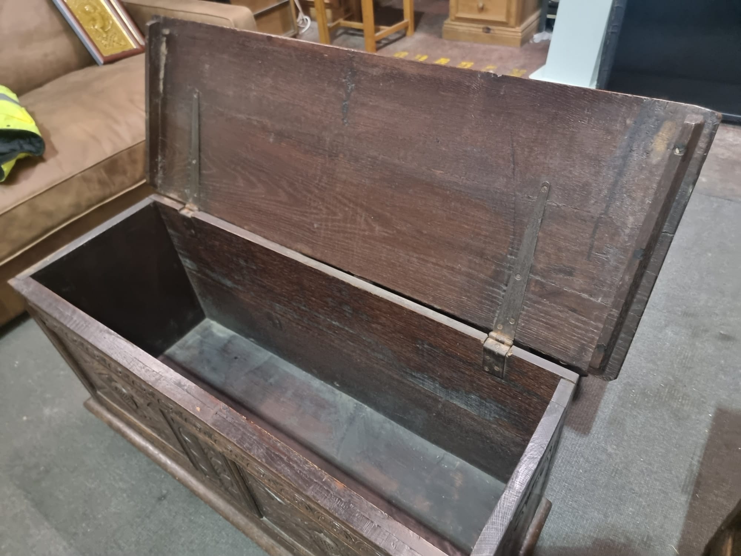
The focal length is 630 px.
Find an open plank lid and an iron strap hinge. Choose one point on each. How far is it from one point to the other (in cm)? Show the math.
Open plank lid: pixel (431, 178), depth ~ 121.8 cm
Iron strap hinge: pixel (514, 294), depth ~ 118.0 cm
Offset across the image ~ 26.9 cm
Depth offset = 121.8 - 118.0 = 3.8 cm
Distance = sqrt(offset across the image**2 + depth offset**2) = sqrt(26.9**2 + 3.8**2) = 27.2 cm
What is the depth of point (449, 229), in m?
1.226
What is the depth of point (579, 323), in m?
1.130
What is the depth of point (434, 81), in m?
1.170
